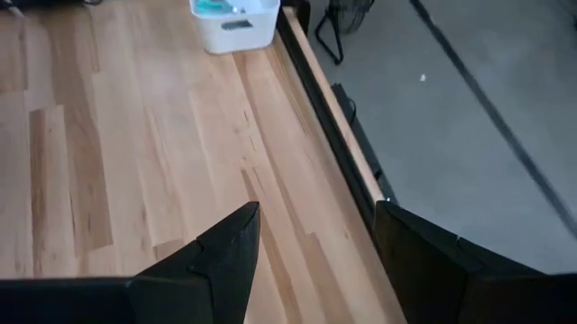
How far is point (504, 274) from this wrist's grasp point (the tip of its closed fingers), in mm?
61

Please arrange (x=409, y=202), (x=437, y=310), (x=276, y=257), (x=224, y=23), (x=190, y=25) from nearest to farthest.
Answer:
(x=437, y=310) < (x=276, y=257) < (x=224, y=23) < (x=190, y=25) < (x=409, y=202)

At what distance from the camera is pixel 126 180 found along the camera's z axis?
40.3cm

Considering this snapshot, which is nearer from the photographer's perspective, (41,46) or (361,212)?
(361,212)

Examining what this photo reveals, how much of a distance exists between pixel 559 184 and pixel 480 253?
6.557 ft

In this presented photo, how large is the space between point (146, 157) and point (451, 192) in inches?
56.03

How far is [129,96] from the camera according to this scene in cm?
45.6

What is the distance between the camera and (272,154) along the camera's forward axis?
0.444 meters

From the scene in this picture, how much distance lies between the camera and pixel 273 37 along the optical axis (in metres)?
0.538

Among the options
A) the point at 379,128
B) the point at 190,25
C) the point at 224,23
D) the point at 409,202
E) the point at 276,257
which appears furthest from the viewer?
the point at 379,128

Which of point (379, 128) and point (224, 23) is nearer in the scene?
point (224, 23)

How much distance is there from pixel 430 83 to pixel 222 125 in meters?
1.596

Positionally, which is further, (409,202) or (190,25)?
(409,202)

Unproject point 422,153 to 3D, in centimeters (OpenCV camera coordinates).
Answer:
(66.4, -4.7, 149.7)

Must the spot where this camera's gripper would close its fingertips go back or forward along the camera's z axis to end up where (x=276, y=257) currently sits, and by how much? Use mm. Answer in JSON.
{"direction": "forward", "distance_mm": 277}

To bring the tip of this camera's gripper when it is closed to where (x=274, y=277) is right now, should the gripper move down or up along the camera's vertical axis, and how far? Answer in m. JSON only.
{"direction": "down", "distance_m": 0.131}

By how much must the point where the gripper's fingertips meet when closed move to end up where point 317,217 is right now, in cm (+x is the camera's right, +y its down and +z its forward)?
(2.4, 5.9, 30.5)

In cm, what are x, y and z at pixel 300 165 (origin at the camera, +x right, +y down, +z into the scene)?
(1.1, 0.4, 44.2)

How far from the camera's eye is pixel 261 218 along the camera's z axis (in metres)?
0.405

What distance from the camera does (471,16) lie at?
78.28 inches

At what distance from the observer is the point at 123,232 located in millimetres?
376

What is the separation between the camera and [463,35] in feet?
6.243

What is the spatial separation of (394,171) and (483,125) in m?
0.649

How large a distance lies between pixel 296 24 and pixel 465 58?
1.713 meters

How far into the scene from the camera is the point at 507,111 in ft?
5.528

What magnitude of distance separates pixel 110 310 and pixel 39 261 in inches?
17.31

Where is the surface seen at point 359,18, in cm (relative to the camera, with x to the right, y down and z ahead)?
(37.6, -82.7, 165.8)
